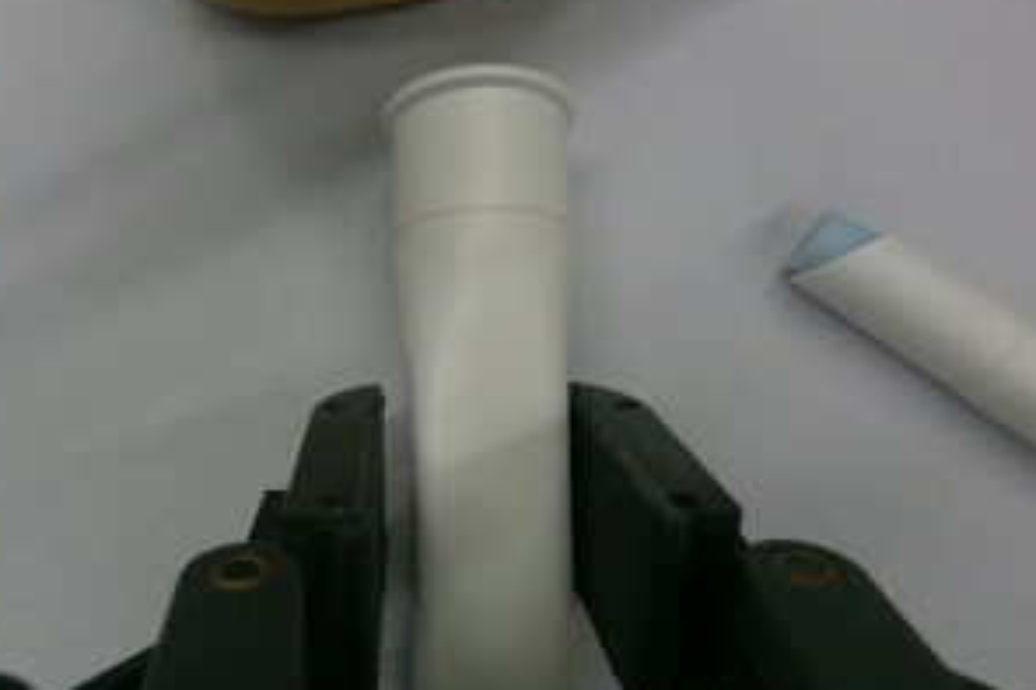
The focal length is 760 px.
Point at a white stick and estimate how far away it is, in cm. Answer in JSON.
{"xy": [978, 373], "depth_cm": 10.4}
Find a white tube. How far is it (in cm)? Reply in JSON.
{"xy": [484, 411], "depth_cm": 8.2}
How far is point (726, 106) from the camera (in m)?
0.124
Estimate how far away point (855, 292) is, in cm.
10.7
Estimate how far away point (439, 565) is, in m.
0.082
